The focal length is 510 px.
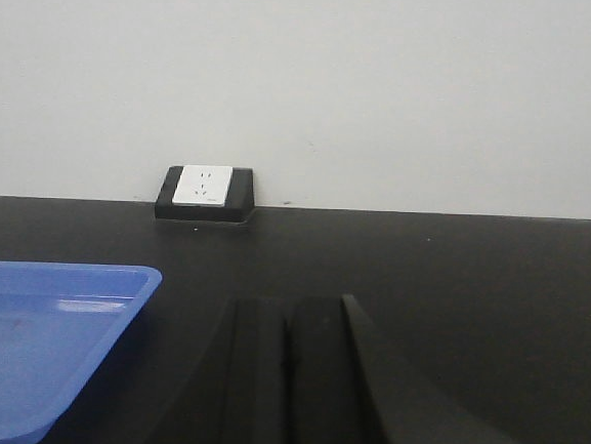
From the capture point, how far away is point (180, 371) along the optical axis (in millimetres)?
436

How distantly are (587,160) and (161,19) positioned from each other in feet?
2.32

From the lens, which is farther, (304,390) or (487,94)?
(487,94)

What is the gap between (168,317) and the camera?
1.714 ft

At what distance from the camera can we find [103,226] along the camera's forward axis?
784mm

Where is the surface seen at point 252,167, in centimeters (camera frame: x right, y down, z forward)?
(-7.4, -9.4, 86.6)

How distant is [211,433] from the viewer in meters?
0.07

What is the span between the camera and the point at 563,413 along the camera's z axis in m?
0.39

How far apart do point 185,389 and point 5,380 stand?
413 millimetres

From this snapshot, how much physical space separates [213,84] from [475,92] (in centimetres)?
41.8

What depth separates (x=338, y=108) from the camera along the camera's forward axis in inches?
32.11

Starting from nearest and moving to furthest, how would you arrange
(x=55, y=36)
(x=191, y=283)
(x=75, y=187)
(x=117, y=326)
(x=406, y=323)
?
(x=117, y=326) → (x=406, y=323) → (x=191, y=283) → (x=55, y=36) → (x=75, y=187)

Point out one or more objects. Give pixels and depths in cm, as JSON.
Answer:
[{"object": "tray", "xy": [54, 329], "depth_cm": 49.6}]

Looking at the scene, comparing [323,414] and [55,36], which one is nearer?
[323,414]

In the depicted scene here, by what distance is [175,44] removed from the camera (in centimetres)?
81.9

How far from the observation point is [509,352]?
18.18 inches

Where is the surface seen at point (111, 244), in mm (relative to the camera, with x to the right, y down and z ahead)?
(-259, 31, 712)
